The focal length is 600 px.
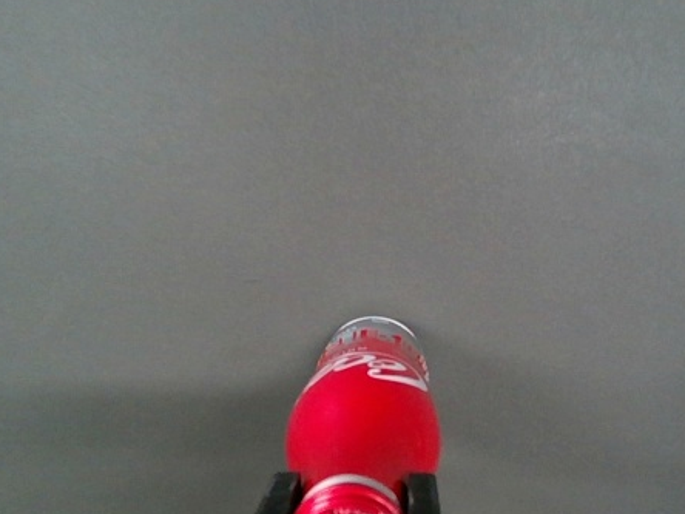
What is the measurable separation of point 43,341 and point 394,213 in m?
0.189

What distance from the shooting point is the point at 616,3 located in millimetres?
280

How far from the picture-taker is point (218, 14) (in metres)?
0.296

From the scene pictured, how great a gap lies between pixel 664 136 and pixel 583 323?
9.8 cm

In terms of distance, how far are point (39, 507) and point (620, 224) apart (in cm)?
33.3

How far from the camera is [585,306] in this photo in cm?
28.7

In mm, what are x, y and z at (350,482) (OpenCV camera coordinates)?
(2, 46, 119)

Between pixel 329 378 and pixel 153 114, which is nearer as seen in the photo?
pixel 329 378

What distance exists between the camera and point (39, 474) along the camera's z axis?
313 millimetres

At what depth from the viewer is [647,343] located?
0.285m

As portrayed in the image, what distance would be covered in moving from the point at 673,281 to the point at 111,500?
1.013 ft

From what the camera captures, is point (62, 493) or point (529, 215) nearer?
point (529, 215)

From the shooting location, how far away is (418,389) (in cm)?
17.3

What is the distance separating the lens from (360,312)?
0.296 m

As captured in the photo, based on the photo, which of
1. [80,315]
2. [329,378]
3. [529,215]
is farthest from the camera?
[80,315]

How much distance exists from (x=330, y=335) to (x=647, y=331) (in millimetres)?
158

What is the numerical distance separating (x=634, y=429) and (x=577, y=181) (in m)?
0.129

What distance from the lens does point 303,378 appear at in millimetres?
299

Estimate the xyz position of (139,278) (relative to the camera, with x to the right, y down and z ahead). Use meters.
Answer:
(-0.101, 0.011, 0.304)

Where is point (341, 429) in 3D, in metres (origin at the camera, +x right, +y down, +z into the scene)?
(0.000, 0.043, 0.146)

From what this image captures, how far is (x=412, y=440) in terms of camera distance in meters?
0.150

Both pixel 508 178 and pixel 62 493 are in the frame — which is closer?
pixel 508 178

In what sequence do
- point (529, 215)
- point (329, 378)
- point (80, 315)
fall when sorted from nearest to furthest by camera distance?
point (329, 378) → point (529, 215) → point (80, 315)
